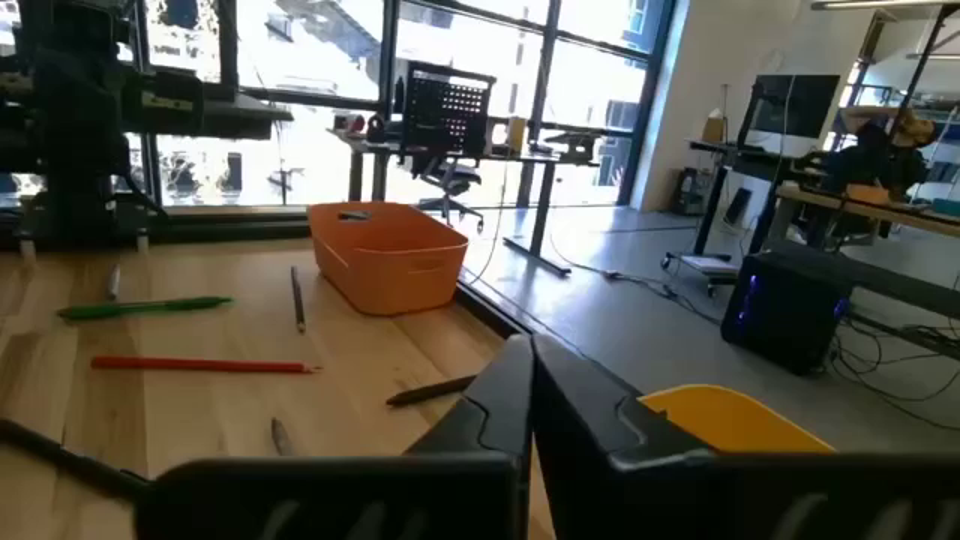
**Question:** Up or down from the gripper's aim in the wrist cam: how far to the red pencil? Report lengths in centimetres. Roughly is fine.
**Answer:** down by 15

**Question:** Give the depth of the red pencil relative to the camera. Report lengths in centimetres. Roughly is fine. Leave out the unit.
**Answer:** 38

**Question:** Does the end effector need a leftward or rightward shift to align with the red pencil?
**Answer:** left

